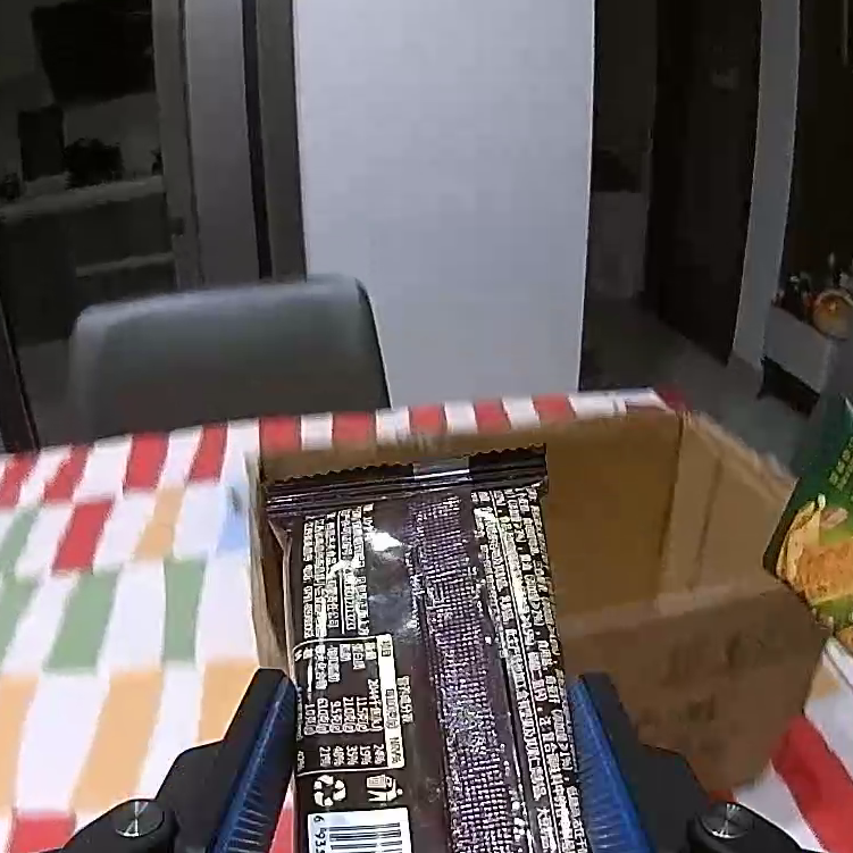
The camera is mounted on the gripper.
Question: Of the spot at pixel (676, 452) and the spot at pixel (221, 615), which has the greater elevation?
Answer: The spot at pixel (676, 452).

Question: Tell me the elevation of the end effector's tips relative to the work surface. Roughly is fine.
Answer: About 8 inches.

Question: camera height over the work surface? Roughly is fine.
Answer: About 12 inches.

